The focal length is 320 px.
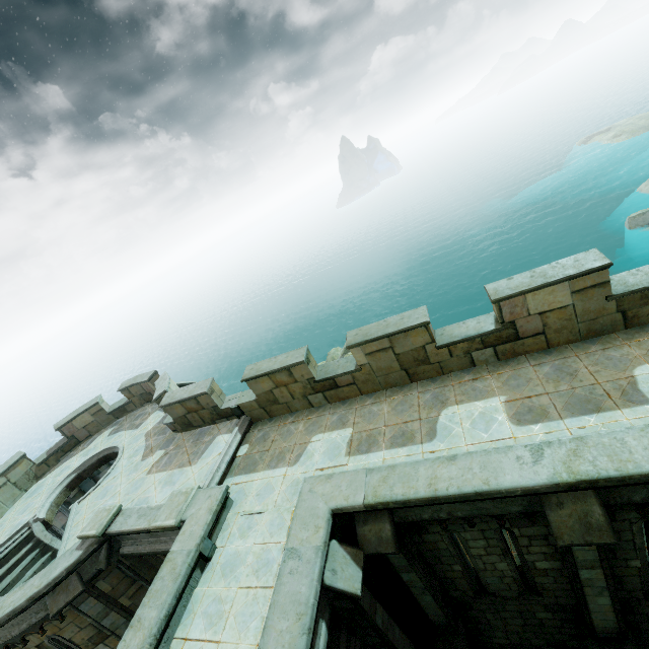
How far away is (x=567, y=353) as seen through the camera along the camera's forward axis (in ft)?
24.8

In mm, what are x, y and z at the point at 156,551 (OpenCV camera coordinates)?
(-4699, 6346, 9086)

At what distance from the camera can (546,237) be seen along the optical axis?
195 ft

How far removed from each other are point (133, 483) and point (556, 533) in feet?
39.6

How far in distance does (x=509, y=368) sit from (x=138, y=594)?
13.1 meters

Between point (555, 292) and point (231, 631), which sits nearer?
point (231, 631)

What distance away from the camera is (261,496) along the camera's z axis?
8.30 metres

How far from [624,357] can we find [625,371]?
442 millimetres

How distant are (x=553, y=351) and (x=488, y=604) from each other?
6.25m

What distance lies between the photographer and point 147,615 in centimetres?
632

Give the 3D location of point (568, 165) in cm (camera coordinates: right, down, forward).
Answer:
(5195, -3381, 6912)

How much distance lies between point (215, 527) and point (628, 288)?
1084cm

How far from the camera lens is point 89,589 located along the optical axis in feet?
30.4

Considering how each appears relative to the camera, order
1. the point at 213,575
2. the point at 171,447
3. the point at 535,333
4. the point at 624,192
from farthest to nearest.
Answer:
the point at 624,192, the point at 171,447, the point at 535,333, the point at 213,575

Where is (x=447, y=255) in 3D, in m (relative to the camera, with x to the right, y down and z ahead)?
(28.55, -16.09, 75.19)

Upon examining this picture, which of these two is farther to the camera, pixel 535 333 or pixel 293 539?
pixel 535 333

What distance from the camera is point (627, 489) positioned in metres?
4.86

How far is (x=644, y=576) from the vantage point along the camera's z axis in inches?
241

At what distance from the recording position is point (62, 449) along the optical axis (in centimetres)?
1619

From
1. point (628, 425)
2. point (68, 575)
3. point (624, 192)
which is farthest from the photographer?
point (624, 192)

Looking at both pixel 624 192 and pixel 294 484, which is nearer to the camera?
pixel 294 484

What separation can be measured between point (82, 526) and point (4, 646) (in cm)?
311

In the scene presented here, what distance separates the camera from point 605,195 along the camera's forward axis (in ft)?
191
